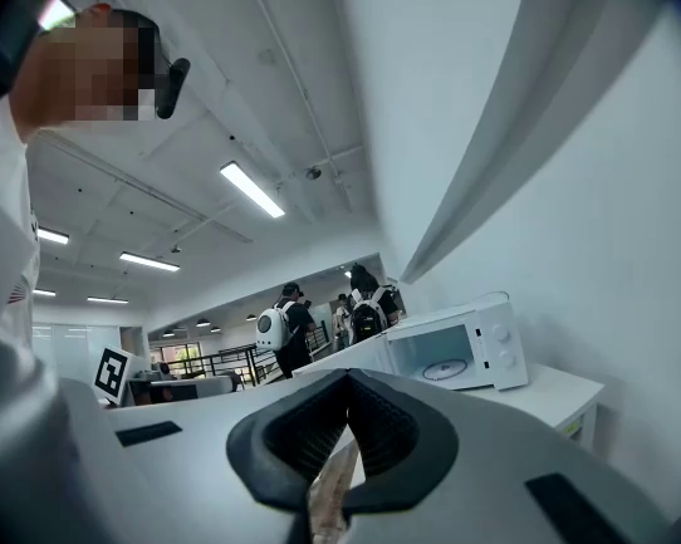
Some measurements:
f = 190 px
(1) Distance from camera: which is greater, the surface at (519, 185) or the surface at (196, 293)? Reply in plain English.
Solution: Out of the surface at (519, 185) and the surface at (196, 293), the one further from the camera is the surface at (196, 293).
(2) how far is it the surface at (248, 228) to the surface at (460, 228)
Reply in plain English.
Solution: Going straight from the surface at (248, 228) to the surface at (460, 228) covers 3.933 m.
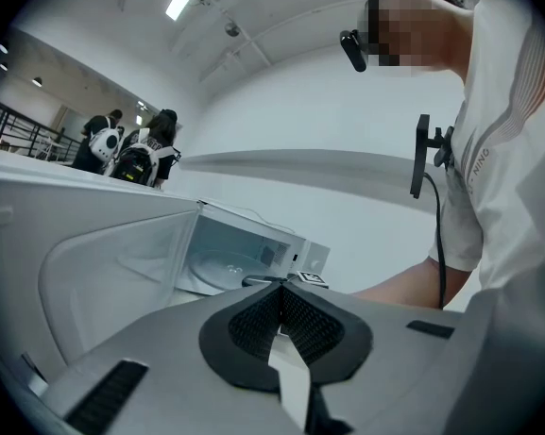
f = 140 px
(3) Distance from camera: which is greater, the surface at (170, 189) or the surface at (267, 176)? Reply in plain English.
Solution: Out of the surface at (170, 189) and the surface at (267, 176), the one further from the camera is the surface at (170, 189).
(4) how far is it the surface at (163, 156) to the surface at (193, 164)
Reply in plain English.
Solution: Going straight from the surface at (163, 156) to the surface at (193, 164) covers 1.323 m.
